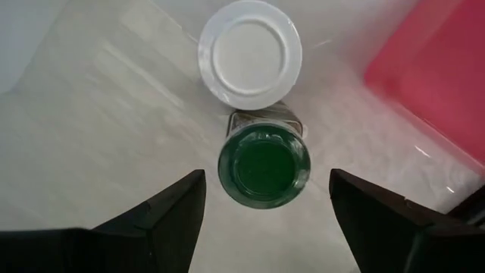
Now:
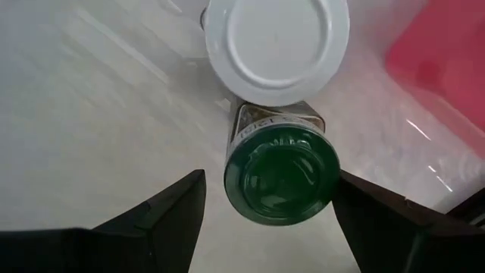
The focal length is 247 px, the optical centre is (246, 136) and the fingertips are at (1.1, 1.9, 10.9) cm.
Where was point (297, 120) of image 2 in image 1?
[274, 121]
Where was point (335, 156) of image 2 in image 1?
[305, 149]
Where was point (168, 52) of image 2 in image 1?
[178, 75]
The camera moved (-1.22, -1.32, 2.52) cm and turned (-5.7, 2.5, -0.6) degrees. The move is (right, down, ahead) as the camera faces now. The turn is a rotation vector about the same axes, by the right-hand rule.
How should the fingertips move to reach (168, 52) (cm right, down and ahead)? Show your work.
In image 1: (178, 75)
Lens distortion: small
Without the rotation = (178, 75) rotated by (5.7, -2.5, 0.6) degrees = (165, 46)
Shift in y = 46 − 52 = -6 px, too small to triangulate
Estimated depth ≈ 17.9 cm
Right of the camera = (x − centre x) × depth / focal length = (168 − 246) × 17.9 / 247 = -5.7 cm
Down from the camera = (y − centre y) × depth / focal length = (52 − 136) × 17.9 / 247 = -6.1 cm
Offset = (right, down, depth) − fingertips = (-5.7, -6.1, 17.9) − (1.1, 1.9, 10.9) = (-6.8, -8.0, 7.0) cm
Between the fingers? no
